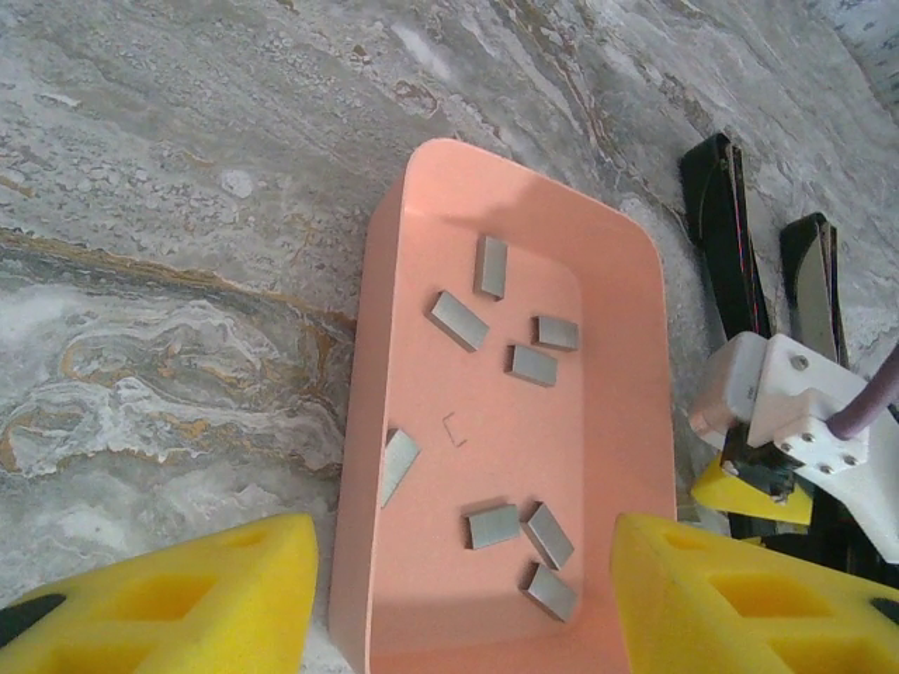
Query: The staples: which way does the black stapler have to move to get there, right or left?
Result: left
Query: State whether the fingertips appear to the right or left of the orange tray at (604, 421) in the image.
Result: left
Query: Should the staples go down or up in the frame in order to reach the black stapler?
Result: up
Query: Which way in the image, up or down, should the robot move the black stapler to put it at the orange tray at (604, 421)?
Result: down
